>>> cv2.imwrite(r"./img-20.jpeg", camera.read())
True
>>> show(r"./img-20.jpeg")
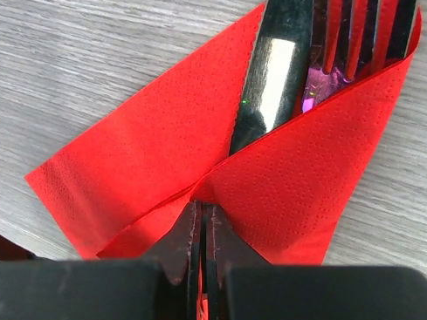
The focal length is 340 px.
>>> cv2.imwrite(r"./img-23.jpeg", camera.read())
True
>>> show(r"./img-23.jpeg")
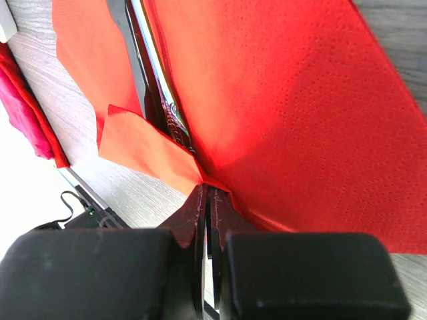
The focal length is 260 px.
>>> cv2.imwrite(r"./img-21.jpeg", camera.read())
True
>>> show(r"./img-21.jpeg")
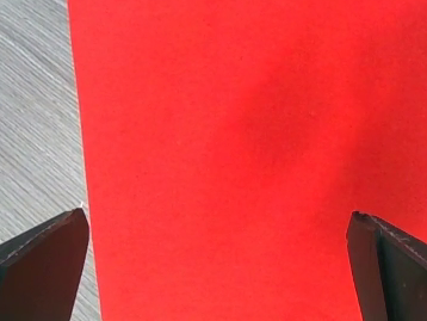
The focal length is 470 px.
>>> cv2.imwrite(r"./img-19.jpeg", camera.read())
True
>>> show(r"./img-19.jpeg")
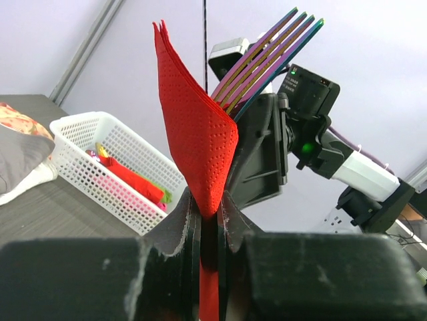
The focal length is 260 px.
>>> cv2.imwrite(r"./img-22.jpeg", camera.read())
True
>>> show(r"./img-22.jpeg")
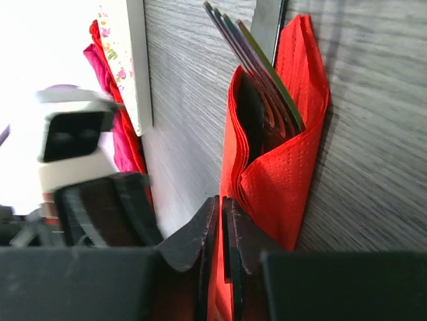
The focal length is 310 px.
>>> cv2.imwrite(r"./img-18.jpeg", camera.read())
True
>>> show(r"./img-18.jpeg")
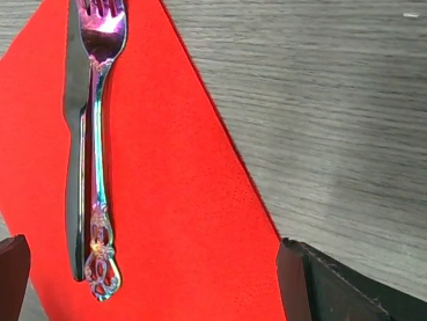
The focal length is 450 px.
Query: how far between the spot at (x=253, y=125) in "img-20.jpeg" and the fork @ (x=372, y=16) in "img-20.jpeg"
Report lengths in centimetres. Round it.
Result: About 5 cm.
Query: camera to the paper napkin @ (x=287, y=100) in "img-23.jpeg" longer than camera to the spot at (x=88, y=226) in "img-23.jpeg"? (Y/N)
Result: N.
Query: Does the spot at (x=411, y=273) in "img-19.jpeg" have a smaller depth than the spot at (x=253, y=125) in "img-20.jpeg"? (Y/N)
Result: Y.
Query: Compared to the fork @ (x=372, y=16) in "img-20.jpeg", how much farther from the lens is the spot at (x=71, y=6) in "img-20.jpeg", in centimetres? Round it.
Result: About 4 cm.
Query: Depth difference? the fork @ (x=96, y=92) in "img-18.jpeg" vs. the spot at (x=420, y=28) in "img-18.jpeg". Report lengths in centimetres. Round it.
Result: About 8 cm.
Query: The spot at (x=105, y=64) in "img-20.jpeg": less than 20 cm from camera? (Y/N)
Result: Y.
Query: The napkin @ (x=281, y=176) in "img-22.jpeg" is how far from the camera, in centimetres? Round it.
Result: About 10 cm.
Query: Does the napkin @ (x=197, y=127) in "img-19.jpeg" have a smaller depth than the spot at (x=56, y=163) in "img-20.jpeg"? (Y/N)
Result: Y.
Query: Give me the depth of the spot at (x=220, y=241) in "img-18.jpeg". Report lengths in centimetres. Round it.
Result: About 21 cm.
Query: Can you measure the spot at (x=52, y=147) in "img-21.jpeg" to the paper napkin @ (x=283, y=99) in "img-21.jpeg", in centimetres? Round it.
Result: About 14 cm.
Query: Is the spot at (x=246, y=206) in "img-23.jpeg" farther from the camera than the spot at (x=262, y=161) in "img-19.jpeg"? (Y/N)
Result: N.
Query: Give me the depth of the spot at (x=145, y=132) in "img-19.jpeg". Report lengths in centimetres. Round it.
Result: About 86 cm.
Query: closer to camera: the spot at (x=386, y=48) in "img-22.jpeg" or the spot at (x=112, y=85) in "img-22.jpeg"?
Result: The spot at (x=386, y=48) in "img-22.jpeg".
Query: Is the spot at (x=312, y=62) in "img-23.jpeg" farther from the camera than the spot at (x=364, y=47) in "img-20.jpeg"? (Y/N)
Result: N.
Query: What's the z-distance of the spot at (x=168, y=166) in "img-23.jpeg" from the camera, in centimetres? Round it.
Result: About 15 cm.
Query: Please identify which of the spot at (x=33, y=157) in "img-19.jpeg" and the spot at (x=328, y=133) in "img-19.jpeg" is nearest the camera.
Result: The spot at (x=328, y=133) in "img-19.jpeg".
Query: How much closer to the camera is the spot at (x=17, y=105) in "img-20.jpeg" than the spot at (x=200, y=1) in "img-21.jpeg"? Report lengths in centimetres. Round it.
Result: 5 cm.
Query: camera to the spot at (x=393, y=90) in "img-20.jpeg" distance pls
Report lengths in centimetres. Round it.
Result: About 10 cm.
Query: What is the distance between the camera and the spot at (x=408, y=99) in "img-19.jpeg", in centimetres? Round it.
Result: About 74 cm.
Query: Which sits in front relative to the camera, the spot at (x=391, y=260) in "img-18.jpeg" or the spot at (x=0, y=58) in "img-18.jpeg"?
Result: The spot at (x=391, y=260) in "img-18.jpeg".
